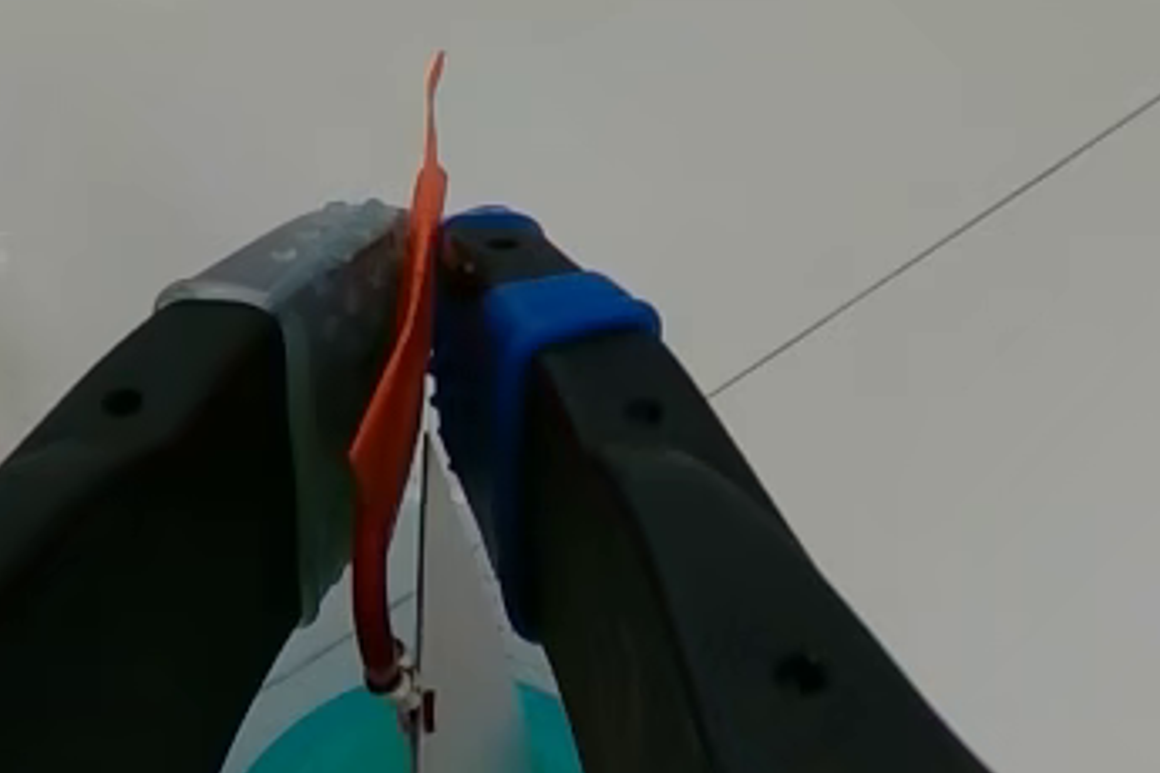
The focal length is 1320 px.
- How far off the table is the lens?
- It's 0.254 m up.
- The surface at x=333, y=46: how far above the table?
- Its height is 0.000 m.
